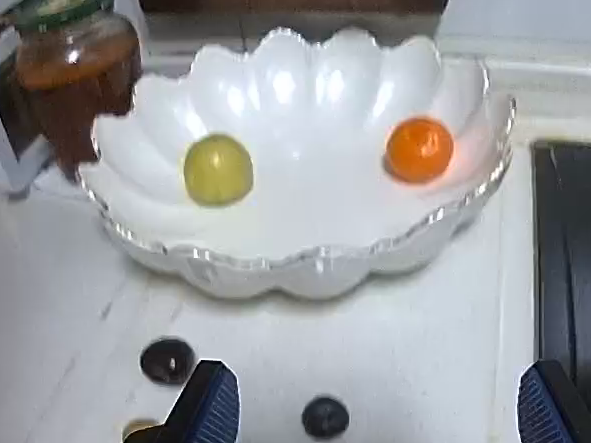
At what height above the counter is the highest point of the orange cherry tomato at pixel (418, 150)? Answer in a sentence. Measured up from the counter, the highest point of the orange cherry tomato at pixel (418, 150) is at 4.7 centimeters.
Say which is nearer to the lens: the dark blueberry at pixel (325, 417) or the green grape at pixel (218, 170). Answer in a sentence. Of the dark blueberry at pixel (325, 417) and the green grape at pixel (218, 170), the lower depth value goes to the dark blueberry.
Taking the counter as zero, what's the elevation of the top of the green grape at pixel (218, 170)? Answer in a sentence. Measured up from the counter, the highest point of the green grape at pixel (218, 170) is at 5.0 centimeters.
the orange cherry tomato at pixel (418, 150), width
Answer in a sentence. The orange cherry tomato at pixel (418, 150) is approximately 4.2 centimeters in width.
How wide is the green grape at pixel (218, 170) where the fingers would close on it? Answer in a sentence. The estimated width of the green grape at pixel (218, 170) is 4.7 centimeters.
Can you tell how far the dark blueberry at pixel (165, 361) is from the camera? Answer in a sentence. From where the picture was taken, the dark blueberry at pixel (165, 361) is about 29.5 centimeters away.
